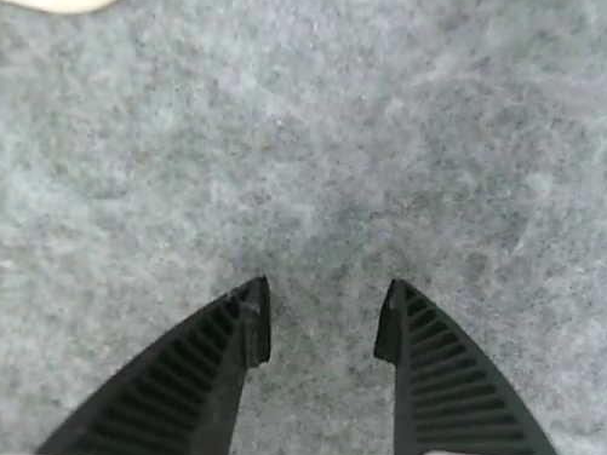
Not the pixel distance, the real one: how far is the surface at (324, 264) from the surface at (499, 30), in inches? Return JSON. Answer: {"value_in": 2.8}
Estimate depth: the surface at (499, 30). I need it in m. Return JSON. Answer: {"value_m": 0.135}
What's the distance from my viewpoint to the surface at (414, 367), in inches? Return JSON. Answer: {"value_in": 4.3}
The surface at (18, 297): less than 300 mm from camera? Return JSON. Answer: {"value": true}
